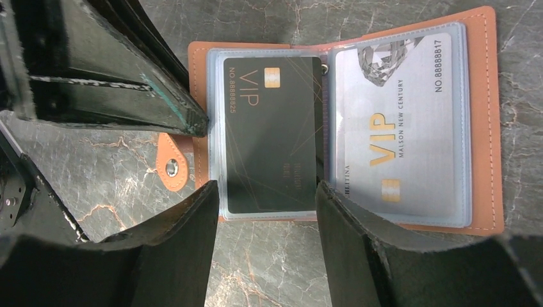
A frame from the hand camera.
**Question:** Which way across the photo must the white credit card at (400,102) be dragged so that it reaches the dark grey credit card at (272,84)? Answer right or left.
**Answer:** left

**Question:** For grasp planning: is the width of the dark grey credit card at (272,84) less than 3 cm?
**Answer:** no

